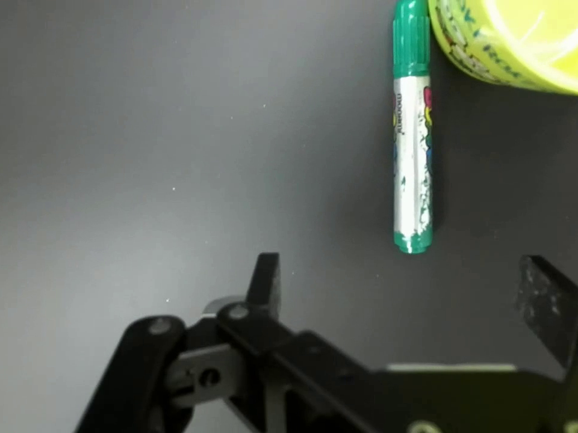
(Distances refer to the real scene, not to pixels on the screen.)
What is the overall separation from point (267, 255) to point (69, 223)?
0.165 meters

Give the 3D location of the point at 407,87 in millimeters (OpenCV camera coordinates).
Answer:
(54, -59, 197)

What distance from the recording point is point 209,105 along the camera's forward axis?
23.2 cm

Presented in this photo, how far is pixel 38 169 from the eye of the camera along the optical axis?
0.259 metres

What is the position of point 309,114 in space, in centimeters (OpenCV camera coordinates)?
(1.1, -5.2, 22.6)

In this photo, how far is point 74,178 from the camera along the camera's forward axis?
0.257 meters

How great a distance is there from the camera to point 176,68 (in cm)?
22.9

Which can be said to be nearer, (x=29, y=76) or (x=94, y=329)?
(x=29, y=76)

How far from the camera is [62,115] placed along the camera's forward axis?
24.7cm

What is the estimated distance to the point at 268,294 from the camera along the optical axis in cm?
12.8

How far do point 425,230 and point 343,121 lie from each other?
0.069 meters

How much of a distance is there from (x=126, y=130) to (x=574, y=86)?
0.684ft

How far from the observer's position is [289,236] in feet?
0.820

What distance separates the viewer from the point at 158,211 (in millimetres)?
256

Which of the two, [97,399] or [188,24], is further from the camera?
[188,24]

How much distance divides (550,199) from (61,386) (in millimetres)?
329

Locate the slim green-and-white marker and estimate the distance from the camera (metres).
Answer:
[412,160], 0.206 metres

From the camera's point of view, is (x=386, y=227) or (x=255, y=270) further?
(x=386, y=227)
